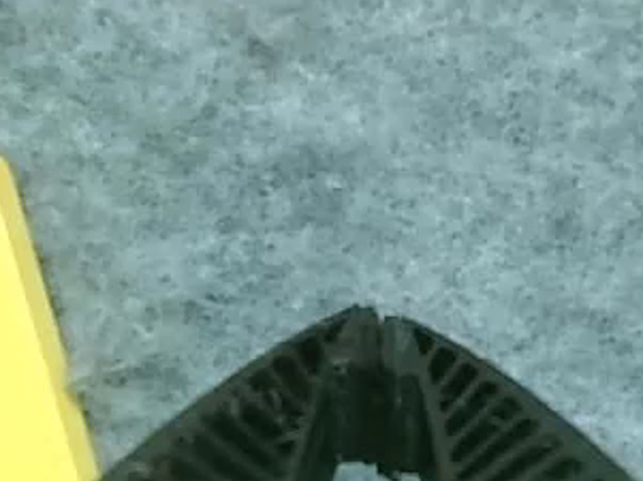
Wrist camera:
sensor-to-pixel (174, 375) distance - 13.7cm.
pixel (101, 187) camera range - 13.9cm.
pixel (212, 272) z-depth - 13.7cm.
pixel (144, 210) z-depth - 13.8cm.
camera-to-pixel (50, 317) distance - 13.6cm.
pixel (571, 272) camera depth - 13.2cm.
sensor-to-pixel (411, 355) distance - 11.3cm.
